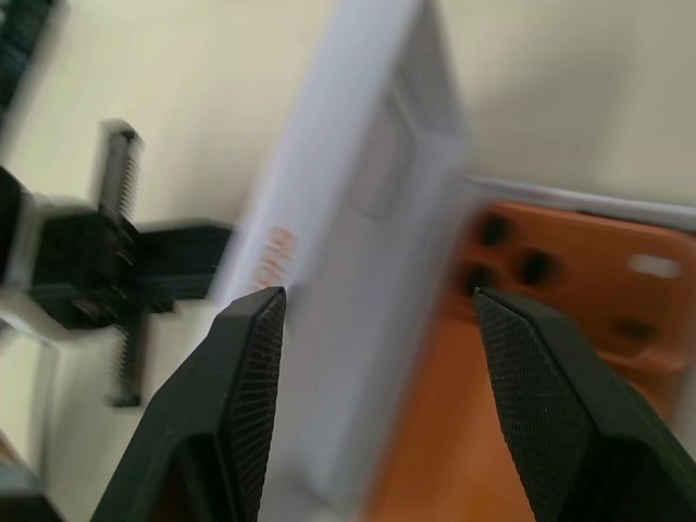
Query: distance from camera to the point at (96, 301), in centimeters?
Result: 16.6 centimeters
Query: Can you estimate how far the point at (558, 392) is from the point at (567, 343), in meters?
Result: 0.010 meters
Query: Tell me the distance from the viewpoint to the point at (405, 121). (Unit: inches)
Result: 5.7 inches
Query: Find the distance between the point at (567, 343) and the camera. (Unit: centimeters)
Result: 7.0 centimeters
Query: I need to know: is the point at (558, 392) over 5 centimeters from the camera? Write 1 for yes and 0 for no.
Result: 1
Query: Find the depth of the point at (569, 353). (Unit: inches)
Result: 2.7 inches
